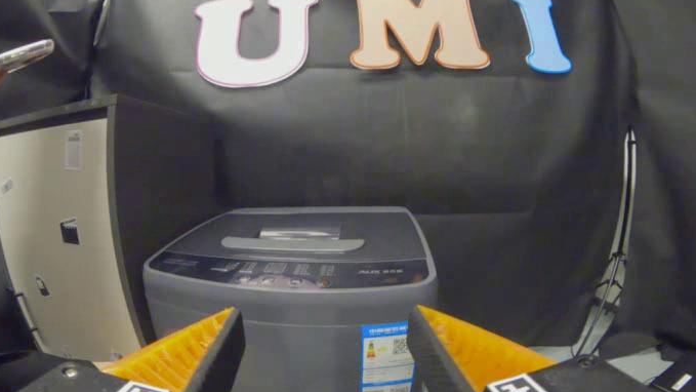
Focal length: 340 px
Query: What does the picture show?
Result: A grey top-loading washing machine stands in front of a black backdrop, seen between two orange and black gripper fingers.
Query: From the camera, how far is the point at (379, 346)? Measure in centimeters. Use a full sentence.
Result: The point at (379, 346) lies at roughly 29.2 centimetres from the camera.
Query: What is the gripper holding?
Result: The gripper isn't holding anything.
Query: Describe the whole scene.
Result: A grey washing machine with a control panel and a blue and white label on its front stands against black sheeting. Large letters hang on the backdrop above it, and a cabinet with a pale front and dark side is on the left. Two orange and black gripper fingers reach in from the bottom.
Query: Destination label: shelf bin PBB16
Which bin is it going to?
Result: Bin PBB16
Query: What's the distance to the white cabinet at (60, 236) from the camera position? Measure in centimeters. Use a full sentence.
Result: The white cabinet at (60, 236) appears at a camera distance of 34.0 centimetres.
